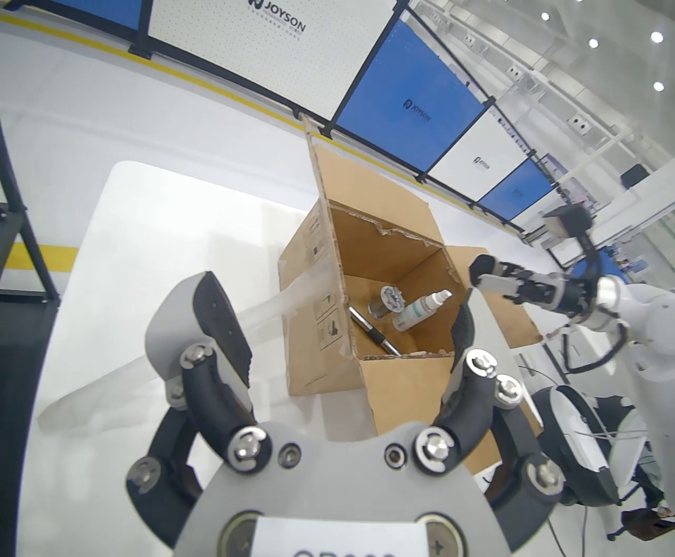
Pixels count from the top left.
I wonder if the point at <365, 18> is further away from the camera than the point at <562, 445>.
Yes.
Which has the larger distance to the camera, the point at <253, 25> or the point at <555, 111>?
The point at <555, 111> is further.
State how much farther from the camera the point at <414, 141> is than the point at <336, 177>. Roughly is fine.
By about 2.3 m.
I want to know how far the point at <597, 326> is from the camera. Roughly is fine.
Somewhere near 0.3 m.
